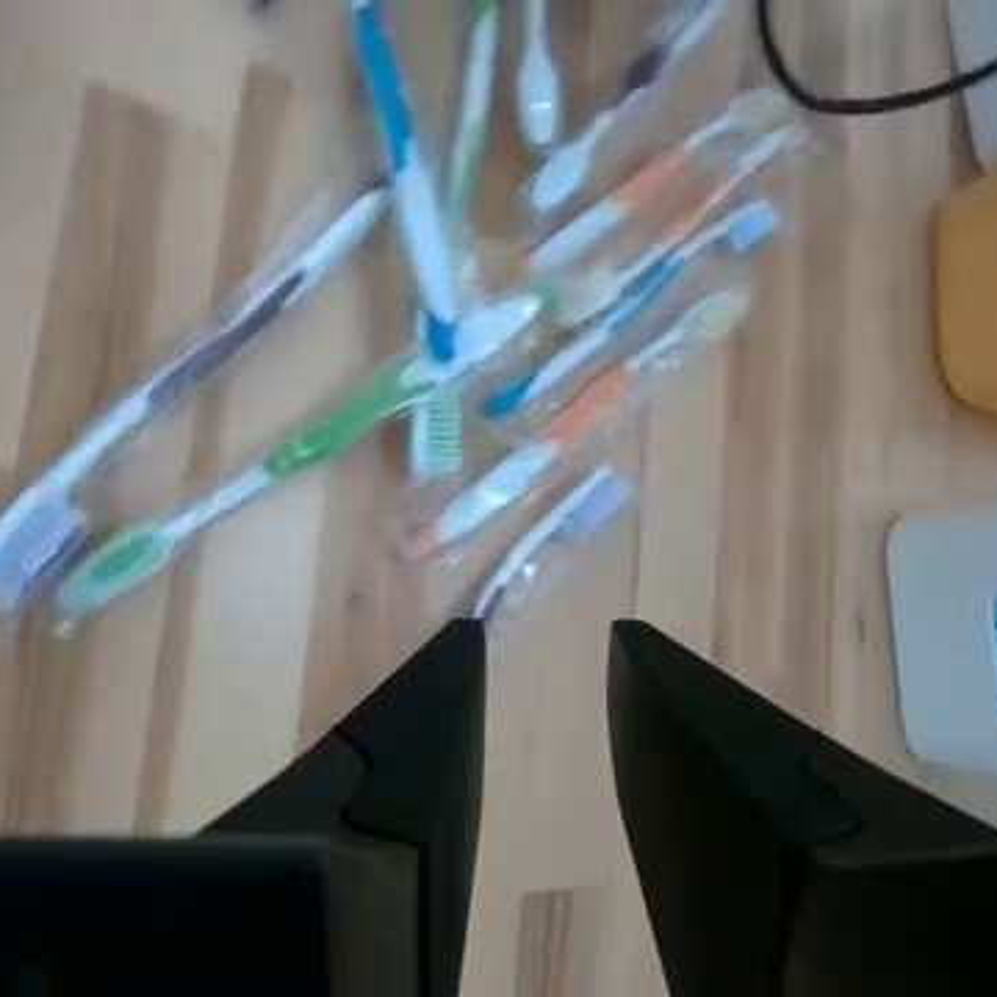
Operator: Judging by the photo, is the white bin at (x=970, y=552) left of the gripper fingertips or right of them?
Robot: right
Operator: Reply with right or left: which side of the white bin at (x=970, y=552) is the white toothbrush at (x=538, y=78) on in the image?
Robot: left
Operator: Should the white bin at (x=970, y=552) go down or up in the frame in order to reach the white toothbrush at (x=538, y=78)?
Robot: up
Operator: Moving forward 30 inches, would the gripper's fingertips stop short of the white bin at (x=970, y=552)? Reply YES or NO.
Robot: NO.
